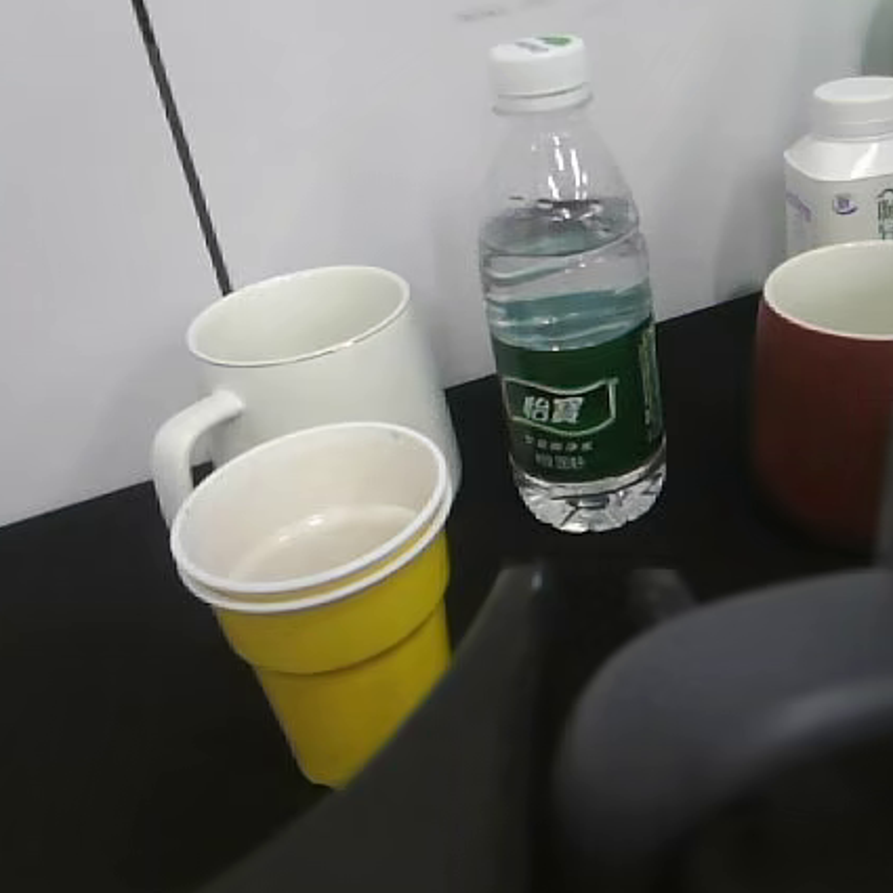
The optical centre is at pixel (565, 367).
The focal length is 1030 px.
In cm, what is the displacement from the camera's optical center to the bottle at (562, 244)? Use the axes x forward, y left, z up. Answer: 32.8, 0.1, 3.9
Please provide the camera-relative position of the handle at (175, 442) as an (x, y, z) triple in cm, using the convention x forward, y left, z up. Answer: 32.6, 12.3, -2.4
